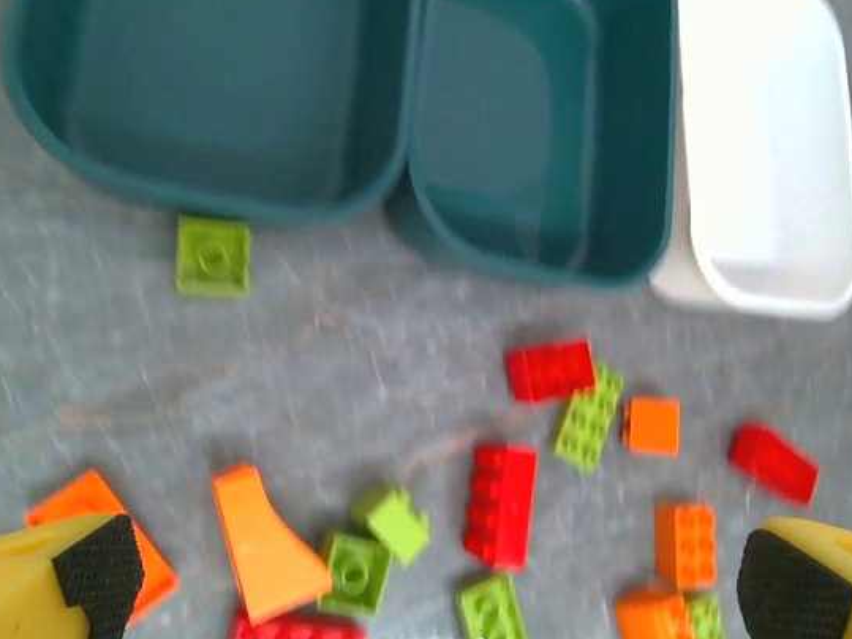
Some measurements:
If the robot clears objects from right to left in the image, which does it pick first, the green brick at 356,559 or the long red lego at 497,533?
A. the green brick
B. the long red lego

B. the long red lego

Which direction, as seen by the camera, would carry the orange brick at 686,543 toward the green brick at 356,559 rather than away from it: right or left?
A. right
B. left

B. left

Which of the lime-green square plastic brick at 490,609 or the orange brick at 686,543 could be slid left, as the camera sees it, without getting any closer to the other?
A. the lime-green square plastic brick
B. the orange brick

A. the lime-green square plastic brick

